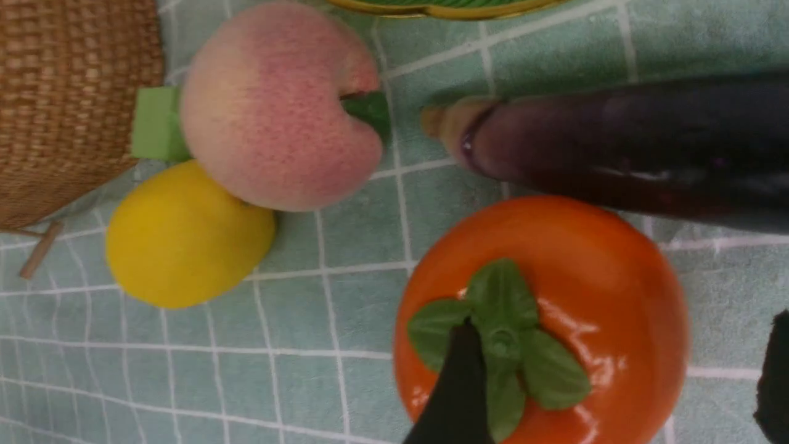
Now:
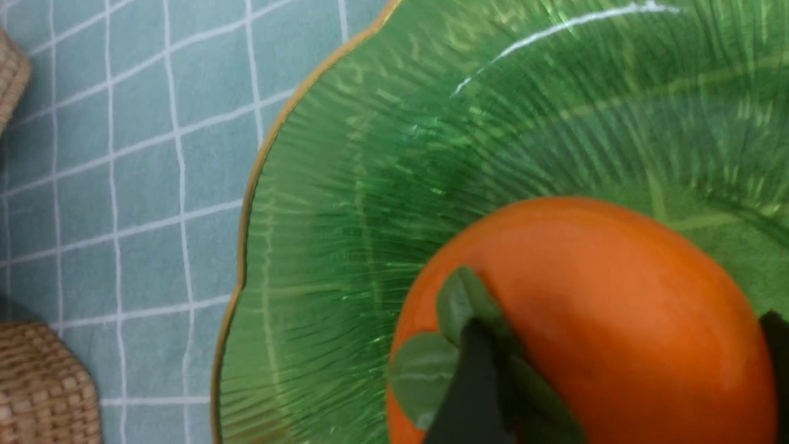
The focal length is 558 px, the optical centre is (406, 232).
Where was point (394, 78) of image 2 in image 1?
out of view
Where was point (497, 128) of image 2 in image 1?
out of view
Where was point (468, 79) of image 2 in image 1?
out of view
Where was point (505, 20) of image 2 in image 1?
out of view
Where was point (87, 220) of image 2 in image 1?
out of view
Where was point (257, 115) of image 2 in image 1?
out of view
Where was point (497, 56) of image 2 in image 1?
out of view
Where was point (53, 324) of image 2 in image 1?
out of view
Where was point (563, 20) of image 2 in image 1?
out of view
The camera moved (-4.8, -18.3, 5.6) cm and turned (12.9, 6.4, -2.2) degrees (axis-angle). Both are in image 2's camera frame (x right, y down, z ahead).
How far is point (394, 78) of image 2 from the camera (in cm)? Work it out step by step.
In image 1: out of view, so can't triangulate
Depth by eye ≈ 16.8 cm
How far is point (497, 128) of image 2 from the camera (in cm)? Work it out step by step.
In image 1: out of view, so can't triangulate
Depth by eye ≈ 17.9 cm
